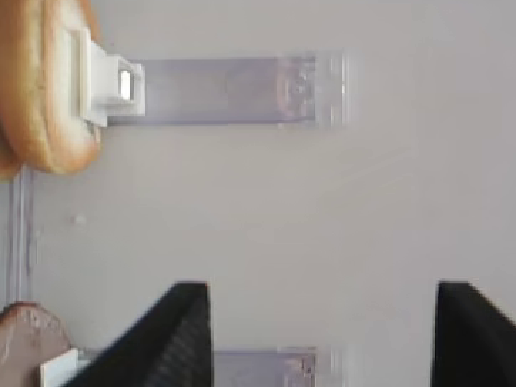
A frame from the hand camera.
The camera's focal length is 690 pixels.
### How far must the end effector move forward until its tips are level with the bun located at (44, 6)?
Approximately 0.174 metres.

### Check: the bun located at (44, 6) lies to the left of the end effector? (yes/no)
Yes.

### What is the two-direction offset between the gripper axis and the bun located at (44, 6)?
Left 0.107 metres / up 0.033 metres.

